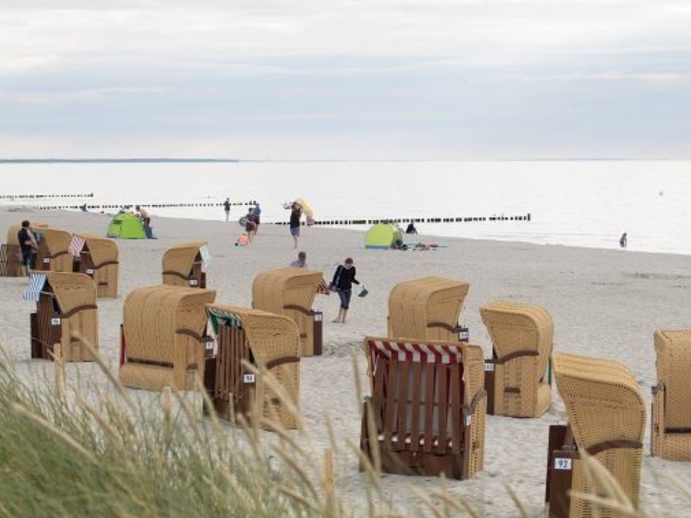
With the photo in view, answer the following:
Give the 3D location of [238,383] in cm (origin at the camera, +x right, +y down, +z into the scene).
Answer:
(-95, 112, 1247)

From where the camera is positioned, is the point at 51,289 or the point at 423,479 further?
the point at 51,289

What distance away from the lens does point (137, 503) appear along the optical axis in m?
4.07

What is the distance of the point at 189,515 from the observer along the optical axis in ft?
13.2

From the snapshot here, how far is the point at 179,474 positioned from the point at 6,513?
2.80ft

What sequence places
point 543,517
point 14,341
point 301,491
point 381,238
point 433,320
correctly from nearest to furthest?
point 301,491, point 543,517, point 433,320, point 14,341, point 381,238

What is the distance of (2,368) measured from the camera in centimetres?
629

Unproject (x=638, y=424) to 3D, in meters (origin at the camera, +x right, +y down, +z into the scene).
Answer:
(1.88, 1.06, 8.82)

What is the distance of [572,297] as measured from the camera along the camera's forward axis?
29.4 m

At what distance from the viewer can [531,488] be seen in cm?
1048

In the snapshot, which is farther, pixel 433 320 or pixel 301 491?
pixel 433 320

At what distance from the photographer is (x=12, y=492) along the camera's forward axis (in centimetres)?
469

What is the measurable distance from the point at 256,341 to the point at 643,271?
2851cm

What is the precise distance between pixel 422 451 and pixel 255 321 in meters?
2.25

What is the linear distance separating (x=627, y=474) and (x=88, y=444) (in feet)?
15.1

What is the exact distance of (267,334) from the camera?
12.3 meters

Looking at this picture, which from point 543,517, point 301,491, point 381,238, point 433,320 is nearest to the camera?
point 301,491

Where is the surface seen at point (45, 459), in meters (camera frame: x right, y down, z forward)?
(-1.12, 0.75, 5.21)

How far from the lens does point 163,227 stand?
6378 cm

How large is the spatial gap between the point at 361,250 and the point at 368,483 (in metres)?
42.3

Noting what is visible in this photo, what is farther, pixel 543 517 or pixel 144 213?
pixel 144 213

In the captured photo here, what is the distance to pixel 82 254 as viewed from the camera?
24.7 metres

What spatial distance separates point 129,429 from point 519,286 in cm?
2776
